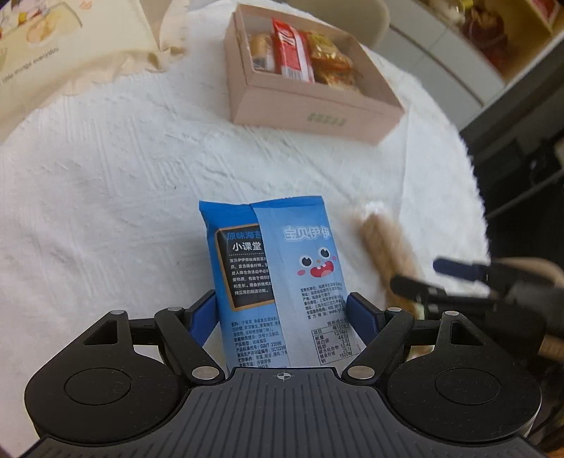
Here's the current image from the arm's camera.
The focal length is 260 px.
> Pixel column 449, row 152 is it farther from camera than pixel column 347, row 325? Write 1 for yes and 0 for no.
1
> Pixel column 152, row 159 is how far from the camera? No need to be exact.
21 centimeters
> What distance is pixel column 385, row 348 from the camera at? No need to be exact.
7 centimeters
